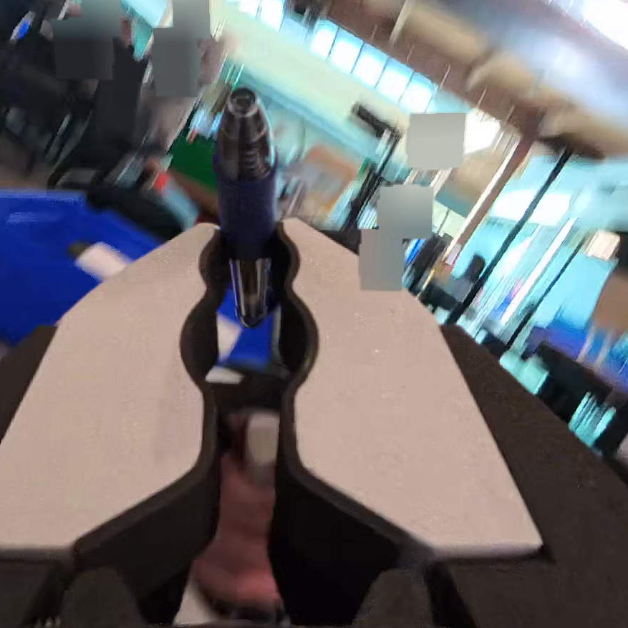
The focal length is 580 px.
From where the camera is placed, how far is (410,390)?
8.5 centimetres

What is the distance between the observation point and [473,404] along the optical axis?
84mm

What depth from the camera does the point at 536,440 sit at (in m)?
0.080

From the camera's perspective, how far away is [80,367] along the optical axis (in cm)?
8.3

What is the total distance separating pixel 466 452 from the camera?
0.253ft

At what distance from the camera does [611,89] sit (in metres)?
4.176

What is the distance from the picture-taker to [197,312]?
0.316 ft
